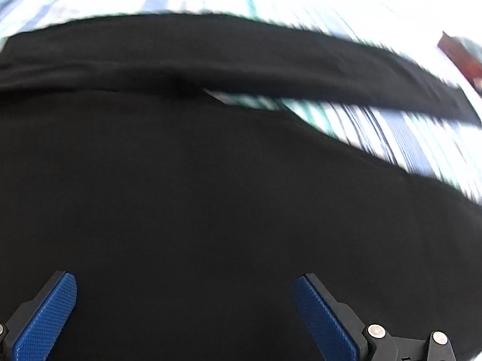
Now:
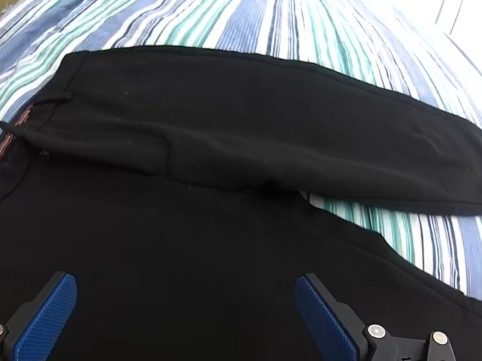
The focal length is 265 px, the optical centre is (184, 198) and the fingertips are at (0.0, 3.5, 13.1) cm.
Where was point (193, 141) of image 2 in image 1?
[112, 64]
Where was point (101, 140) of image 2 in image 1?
[39, 77]
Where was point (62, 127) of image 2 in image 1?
[6, 78]
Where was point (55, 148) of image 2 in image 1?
[1, 91]
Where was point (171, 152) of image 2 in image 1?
[94, 74]
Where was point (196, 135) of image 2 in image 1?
[115, 61]
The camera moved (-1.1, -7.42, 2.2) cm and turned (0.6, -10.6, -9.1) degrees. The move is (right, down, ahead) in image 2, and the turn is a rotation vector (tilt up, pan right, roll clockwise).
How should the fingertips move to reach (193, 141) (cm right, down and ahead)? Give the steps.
Same point in image 1: (112, 64)
Lens distortion: too large to triangulate
Depth by eye ≈ 17.5 cm
Right of the camera = (x − centre x) × depth / focal length = (193 − 184) × 17.5 / 265 = 0.6 cm
Down from the camera = (y − centre y) × depth / focal length = (141 − 198) × 17.5 / 265 = -3.8 cm
Offset = (right, down, depth) − fingertips = (0.6, -3.8, 17.5) − (0.0, 3.5, 13.1) = (0.6, -7.3, 4.4) cm
Between the fingers? no
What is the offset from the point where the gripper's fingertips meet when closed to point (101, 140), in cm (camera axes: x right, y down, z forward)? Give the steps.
Same point in image 1: (39, 77)
Lens distortion: too large to triangulate
Depth by eye ≈ 18.1 cm
Right of the camera ≈ -5.9 cm
Down from the camera ≈ -4.2 cm
Offset = (right, down, depth) − fingertips = (-5.9, -4.2, 18.1) − (0.0, 3.5, 13.1) = (-5.9, -7.7, 5.0) cm
Between the fingers? no
